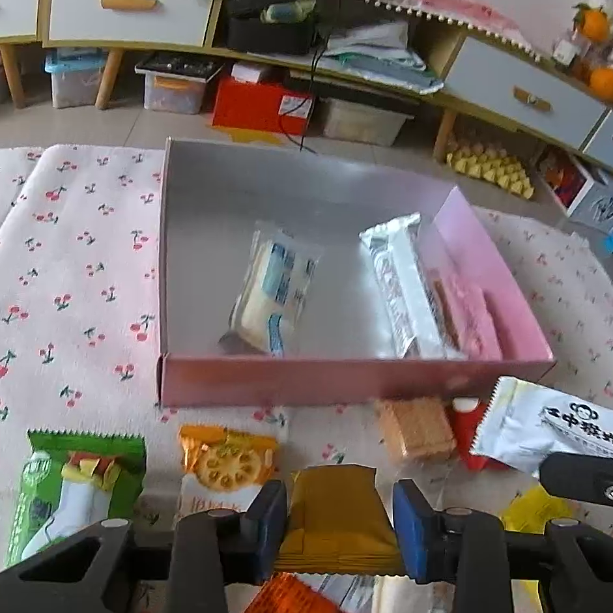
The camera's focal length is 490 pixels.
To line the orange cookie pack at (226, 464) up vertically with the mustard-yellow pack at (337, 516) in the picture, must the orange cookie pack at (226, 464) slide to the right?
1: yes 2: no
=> 1: yes
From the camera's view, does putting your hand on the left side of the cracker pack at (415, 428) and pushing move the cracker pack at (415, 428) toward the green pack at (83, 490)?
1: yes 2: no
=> 2: no
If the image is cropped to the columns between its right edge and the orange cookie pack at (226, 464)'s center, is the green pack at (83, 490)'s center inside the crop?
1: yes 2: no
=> 2: no
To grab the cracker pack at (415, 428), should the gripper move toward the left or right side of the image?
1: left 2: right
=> 2: right
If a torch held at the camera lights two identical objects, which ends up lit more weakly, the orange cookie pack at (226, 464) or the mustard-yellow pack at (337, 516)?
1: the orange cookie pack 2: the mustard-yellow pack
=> 1: the orange cookie pack
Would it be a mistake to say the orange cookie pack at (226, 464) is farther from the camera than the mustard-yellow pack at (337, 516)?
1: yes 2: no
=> 2: no
